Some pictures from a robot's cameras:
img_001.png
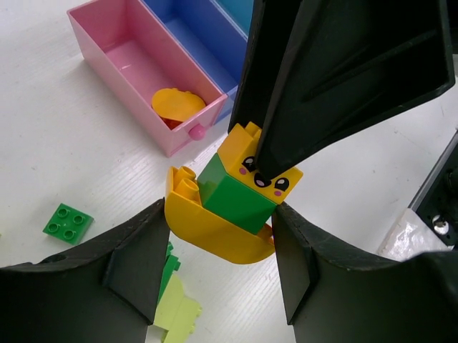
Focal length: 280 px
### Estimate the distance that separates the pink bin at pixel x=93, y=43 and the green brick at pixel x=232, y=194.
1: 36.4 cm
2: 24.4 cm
2

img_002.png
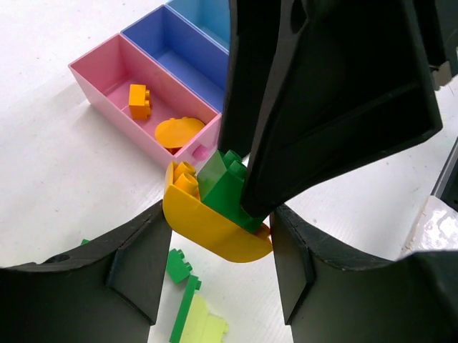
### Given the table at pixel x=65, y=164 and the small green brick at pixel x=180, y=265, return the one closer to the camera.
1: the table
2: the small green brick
2

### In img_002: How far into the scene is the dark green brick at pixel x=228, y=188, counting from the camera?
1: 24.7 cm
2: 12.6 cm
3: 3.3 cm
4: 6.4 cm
2

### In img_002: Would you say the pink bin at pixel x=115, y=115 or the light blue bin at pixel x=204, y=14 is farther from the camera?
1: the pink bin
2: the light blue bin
2

